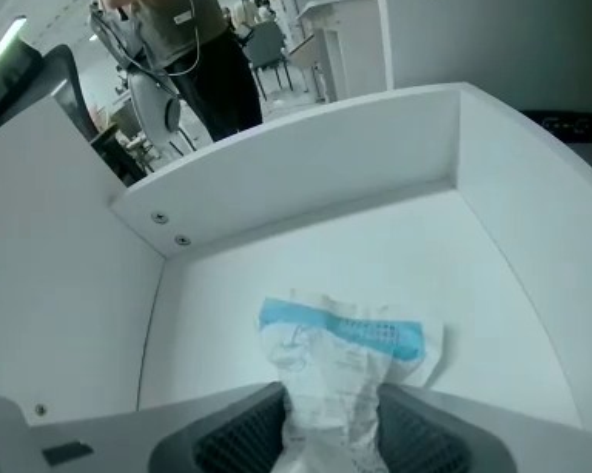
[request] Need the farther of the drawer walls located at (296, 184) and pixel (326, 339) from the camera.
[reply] the drawer walls located at (296, 184)
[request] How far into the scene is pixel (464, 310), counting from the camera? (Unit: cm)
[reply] 11.2 centimeters
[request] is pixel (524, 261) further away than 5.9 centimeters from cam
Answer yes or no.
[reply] yes
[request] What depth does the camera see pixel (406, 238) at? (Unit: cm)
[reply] 15.7 centimeters
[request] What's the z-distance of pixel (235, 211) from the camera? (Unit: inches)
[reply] 7.7 inches
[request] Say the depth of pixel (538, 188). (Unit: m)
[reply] 0.079 meters
